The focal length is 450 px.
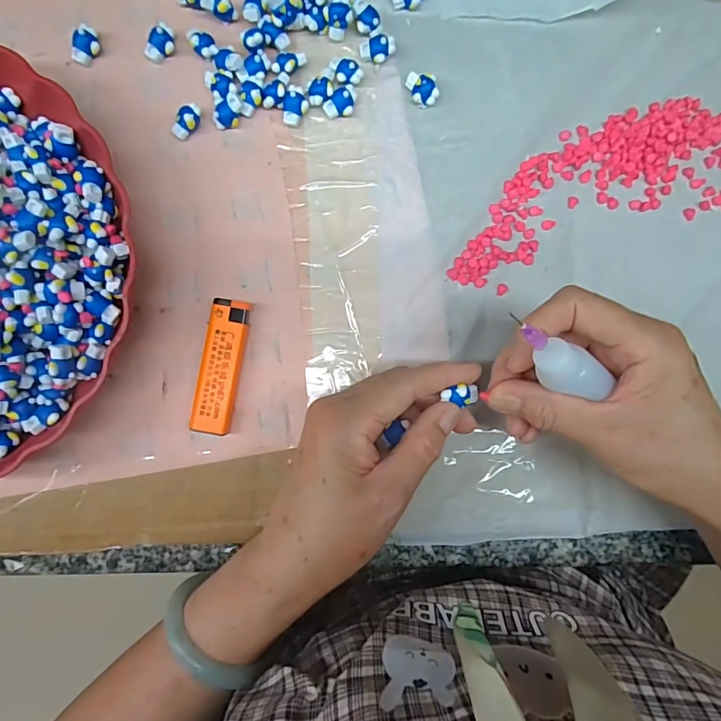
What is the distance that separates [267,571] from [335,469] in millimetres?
62

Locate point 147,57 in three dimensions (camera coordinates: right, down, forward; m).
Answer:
(-0.132, -0.188, 0.278)

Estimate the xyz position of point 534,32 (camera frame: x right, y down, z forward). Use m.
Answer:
(0.111, -0.209, 0.284)

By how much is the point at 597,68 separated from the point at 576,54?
1.7 centimetres

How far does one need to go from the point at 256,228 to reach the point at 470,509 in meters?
0.221

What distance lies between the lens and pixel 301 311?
0.915 ft

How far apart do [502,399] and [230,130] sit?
9.16 inches

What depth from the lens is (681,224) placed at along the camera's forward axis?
0.288 metres

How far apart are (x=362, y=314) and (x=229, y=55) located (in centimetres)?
17.6

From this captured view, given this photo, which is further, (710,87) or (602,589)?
(602,589)

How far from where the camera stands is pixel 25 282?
0.230m

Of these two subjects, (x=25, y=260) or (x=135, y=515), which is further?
(x=135, y=515)

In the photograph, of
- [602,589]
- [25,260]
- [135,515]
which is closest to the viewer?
[25,260]

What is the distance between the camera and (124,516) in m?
0.276

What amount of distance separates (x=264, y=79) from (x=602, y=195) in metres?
0.226

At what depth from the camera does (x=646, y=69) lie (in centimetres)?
29.1

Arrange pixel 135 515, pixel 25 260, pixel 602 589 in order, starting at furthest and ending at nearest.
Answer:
pixel 602 589 → pixel 135 515 → pixel 25 260

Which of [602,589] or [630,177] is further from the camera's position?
[602,589]

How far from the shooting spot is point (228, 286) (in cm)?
27.9

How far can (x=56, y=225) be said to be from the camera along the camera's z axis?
9.28 inches

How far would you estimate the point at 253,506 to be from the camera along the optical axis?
27.7cm

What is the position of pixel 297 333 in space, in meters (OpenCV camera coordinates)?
(-0.039, -0.017, 0.279)

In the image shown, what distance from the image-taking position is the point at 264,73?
0.276 m
